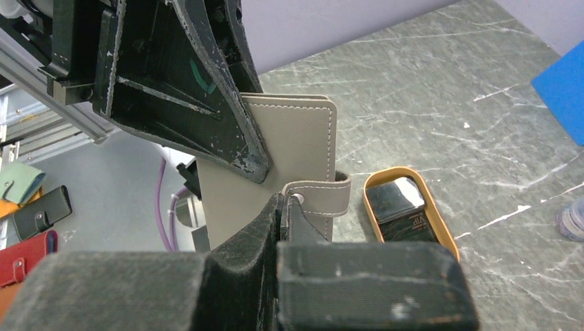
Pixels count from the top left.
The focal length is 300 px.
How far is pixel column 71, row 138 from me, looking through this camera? 27.7 inches
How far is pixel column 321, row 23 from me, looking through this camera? 26.9 inches
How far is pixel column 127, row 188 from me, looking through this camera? 24.3 inches
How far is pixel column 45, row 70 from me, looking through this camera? 5.0 inches
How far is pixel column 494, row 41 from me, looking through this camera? 26.4 inches
